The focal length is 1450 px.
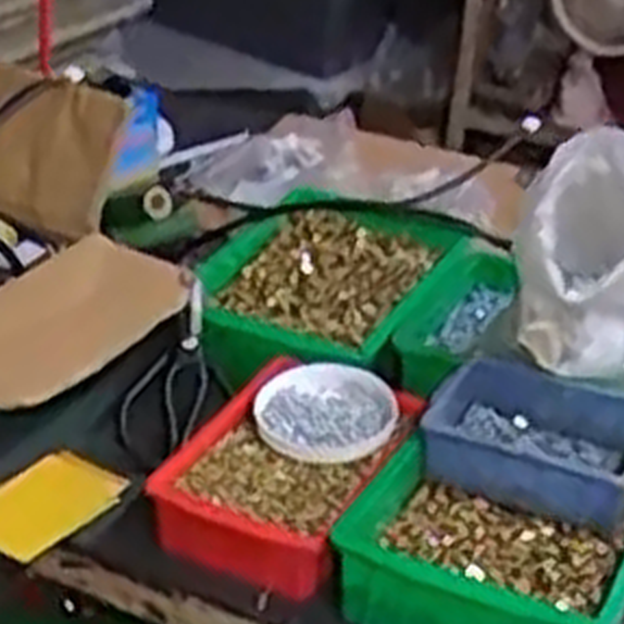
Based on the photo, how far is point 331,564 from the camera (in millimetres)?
924

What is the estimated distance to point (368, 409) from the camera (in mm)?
1039

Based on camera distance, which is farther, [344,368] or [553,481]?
[344,368]

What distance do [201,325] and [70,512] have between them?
0.19 m

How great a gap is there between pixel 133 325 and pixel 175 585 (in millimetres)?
267

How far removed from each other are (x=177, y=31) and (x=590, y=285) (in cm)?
193.5

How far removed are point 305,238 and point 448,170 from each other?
0.22 meters

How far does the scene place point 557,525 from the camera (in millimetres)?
961

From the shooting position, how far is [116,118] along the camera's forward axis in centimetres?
121.6

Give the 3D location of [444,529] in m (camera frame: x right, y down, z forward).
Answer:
(0.088, 0.146, 0.981)

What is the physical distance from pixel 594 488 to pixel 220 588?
0.823 feet

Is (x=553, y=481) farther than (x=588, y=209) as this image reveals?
No

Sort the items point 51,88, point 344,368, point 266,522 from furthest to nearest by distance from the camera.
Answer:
point 51,88, point 344,368, point 266,522

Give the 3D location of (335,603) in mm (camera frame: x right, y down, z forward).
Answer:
(15, 188, 939)

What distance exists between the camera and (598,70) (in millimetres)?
2599

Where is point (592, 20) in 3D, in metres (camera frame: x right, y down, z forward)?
(0.480, -0.500, 2.541)

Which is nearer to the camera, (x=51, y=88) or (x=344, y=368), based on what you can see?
(x=344, y=368)

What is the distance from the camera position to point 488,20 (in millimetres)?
2624

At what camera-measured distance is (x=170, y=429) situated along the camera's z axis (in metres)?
1.09

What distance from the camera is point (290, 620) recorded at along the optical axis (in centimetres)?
92.8

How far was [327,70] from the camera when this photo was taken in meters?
2.71

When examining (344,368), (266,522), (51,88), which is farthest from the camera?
(51,88)

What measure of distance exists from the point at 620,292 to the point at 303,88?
1.75 meters
